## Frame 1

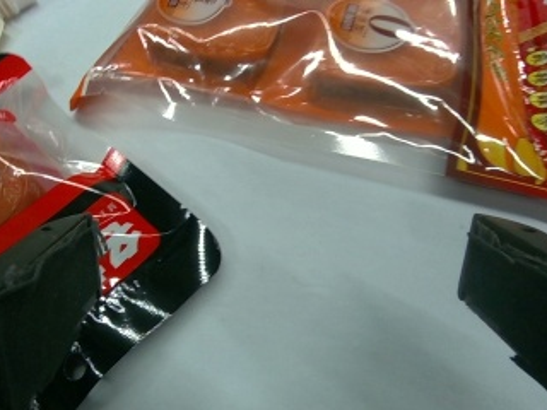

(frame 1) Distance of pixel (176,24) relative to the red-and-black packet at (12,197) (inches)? ~3.9 inches
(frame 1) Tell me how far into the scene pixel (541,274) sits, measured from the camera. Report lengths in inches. ~2.7 inches
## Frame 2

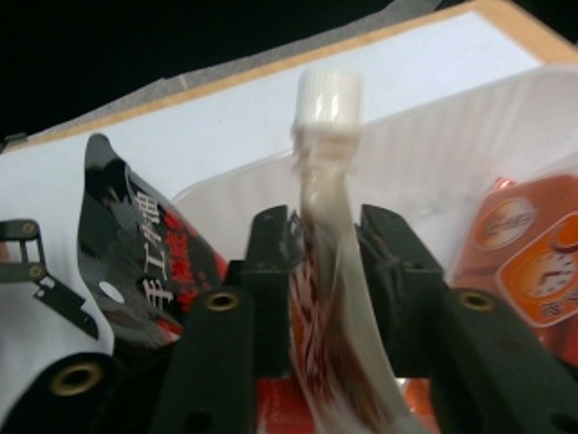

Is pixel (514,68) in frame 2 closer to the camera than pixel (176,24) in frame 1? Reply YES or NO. NO
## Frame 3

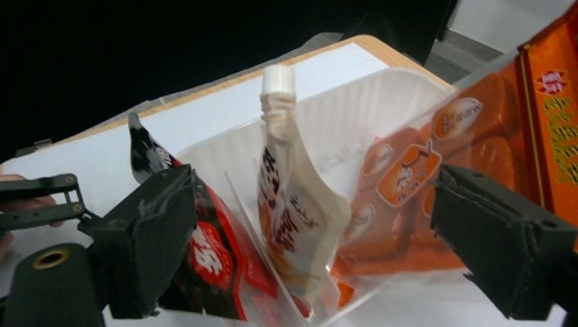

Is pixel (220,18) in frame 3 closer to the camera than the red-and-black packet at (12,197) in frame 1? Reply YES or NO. NO
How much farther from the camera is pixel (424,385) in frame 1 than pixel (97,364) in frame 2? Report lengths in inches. 2.1 inches
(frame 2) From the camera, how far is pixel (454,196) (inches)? ~10.4 inches
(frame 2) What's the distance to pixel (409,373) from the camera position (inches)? ~3.2 inches
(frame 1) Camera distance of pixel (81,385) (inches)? ~4.3 inches
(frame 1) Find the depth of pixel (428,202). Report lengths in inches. ~5.6 inches
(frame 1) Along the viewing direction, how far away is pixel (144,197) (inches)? ~5.5 inches
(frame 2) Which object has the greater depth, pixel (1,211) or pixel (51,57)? pixel (51,57)
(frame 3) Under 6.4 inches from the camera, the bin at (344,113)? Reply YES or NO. NO
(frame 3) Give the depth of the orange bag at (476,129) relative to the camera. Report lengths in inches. ~7.3 inches
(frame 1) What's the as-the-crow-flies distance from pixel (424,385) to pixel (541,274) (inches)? ~2.5 inches
